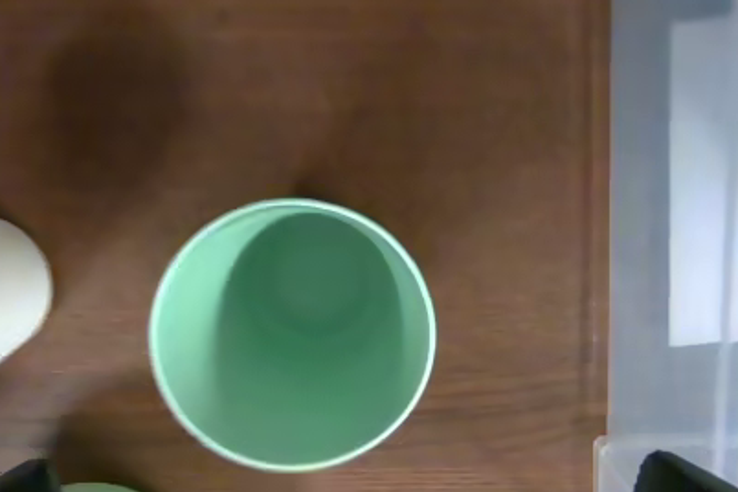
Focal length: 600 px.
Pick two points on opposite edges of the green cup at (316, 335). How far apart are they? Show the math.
Actual size ≈ 7.9 cm
Endpoints: (149, 335), (436, 335)
Size in the image = 436 − 149 = 287 px
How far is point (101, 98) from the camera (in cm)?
23.8
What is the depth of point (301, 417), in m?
0.19
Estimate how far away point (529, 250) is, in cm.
24.1
